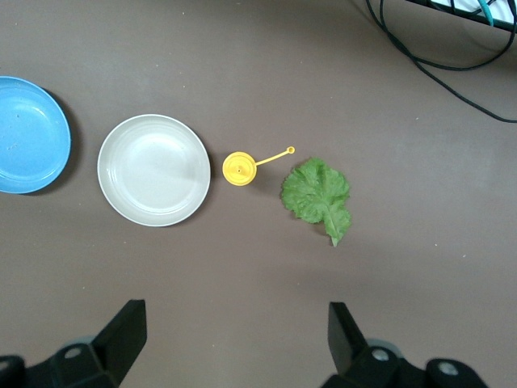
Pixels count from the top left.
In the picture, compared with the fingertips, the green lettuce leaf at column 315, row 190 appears higher.
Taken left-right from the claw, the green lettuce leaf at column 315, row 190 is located 0.12 metres to the right.
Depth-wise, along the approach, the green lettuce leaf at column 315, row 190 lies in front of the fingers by 0.42 metres.
